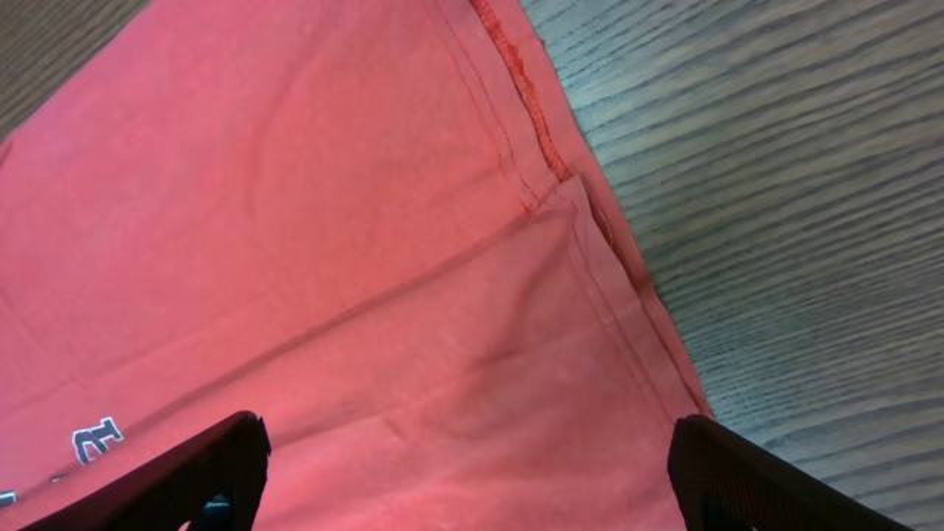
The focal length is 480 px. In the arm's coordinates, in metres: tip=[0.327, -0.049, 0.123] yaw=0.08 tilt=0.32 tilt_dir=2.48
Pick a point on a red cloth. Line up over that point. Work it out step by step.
Red cloth: pixel (319, 248)
Where the gripper would land: (536, 279)
Gap right in the picture ≈ -0.113 m
Gap up in the picture ≈ 0.008 m
Picture right, in the arm's axes = (cos(yaw), sin(yaw)) = (cos(0.08), sin(0.08)) = (0.997, 0.080)
Picture up, in the arm's axes = (-sin(yaw), cos(yaw)) = (-0.080, 0.997)
Move = gap right · picture right + gap up · picture up = -0.113 · (0.997, 0.080) + 0.008 · (-0.080, 0.997) = (-0.113, -0.001) m
New position = tip + move = (0.327, -0.049) + (-0.113, -0.001) = (0.214, -0.050) m
Distance to move = √((-0.113)² + (-0.001)²) = 0.113 m
Lined up already (within 0.02 m)? 0.113 ≥ 0.02, so no
